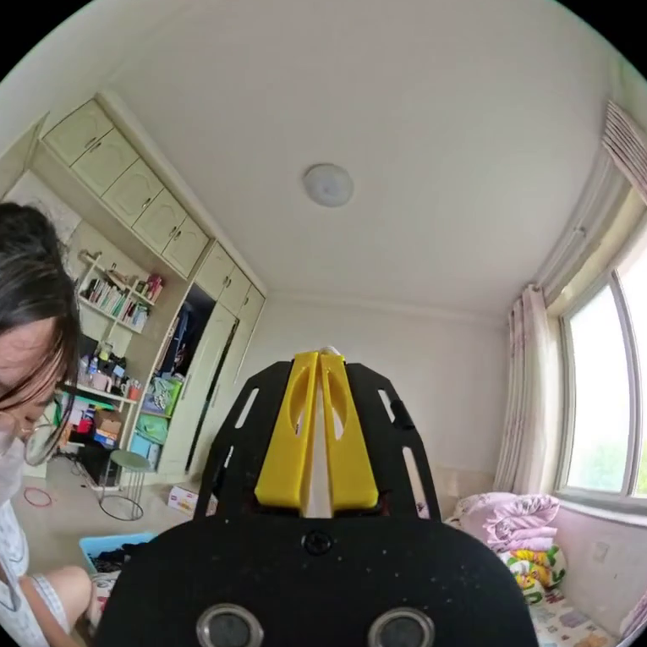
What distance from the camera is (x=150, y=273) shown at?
260.2 cm

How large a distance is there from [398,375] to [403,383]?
0.126 metres

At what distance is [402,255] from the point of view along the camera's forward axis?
2.681 meters

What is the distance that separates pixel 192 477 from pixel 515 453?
4.255 metres

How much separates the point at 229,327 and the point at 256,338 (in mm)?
563

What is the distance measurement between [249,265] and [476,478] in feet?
14.315

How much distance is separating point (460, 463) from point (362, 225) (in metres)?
3.096

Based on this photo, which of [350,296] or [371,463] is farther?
[350,296]

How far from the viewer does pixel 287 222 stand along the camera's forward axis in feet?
8.559

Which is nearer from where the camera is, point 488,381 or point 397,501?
point 397,501

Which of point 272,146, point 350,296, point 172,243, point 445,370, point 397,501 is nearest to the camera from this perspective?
point 397,501

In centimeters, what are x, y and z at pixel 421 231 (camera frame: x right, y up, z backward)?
(101.2, 98.4, -229.9)

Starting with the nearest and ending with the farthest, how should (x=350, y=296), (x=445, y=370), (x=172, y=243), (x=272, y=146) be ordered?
(x=272, y=146) < (x=172, y=243) < (x=445, y=370) < (x=350, y=296)

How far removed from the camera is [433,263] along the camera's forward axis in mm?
2631

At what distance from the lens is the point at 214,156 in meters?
1.891

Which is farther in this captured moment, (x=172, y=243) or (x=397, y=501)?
(x=172, y=243)

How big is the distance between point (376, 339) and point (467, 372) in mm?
1380

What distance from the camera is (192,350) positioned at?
2.879 m

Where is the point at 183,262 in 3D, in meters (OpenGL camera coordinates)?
(-1.681, 0.780, -2.567)

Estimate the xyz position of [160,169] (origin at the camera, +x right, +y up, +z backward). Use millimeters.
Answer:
(-1692, 1695, -1906)

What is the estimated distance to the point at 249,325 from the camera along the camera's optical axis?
3778mm

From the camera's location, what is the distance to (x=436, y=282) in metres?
2.900

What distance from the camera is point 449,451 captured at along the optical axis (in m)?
2.489
